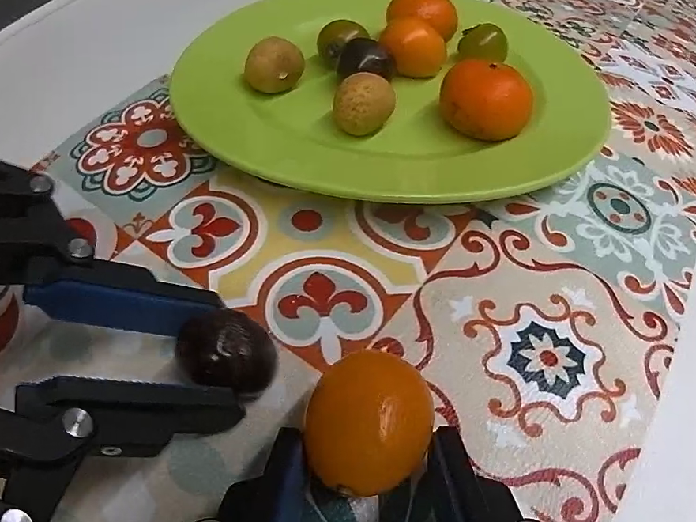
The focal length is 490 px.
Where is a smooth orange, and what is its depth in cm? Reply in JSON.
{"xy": [369, 425], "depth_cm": 11.1}
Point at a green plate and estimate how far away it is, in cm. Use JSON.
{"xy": [558, 153], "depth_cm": 18.1}
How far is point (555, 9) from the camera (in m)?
0.329
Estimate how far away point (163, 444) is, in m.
0.108
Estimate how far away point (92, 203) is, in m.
0.185
